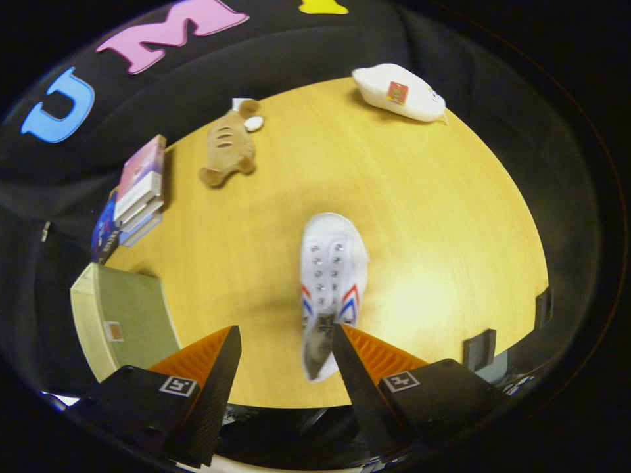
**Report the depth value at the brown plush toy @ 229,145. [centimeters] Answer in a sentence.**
Its depth is about 37.1 cm.

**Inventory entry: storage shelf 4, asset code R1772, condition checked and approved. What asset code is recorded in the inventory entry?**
The recorded asset code is R1772.

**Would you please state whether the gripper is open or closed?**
The gripper is open.

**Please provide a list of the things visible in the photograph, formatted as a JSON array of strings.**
["white shoe with red and blue stripes", "brown plush toy", "white object with a red label", "stack of books", "green box", "colourful letters", "table", "gripper fingers"]

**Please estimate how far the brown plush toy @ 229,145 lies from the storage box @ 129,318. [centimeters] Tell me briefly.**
About 42.3 cm.

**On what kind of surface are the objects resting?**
The objects are resting on a yellow, wood-toned table with a rounded edge.

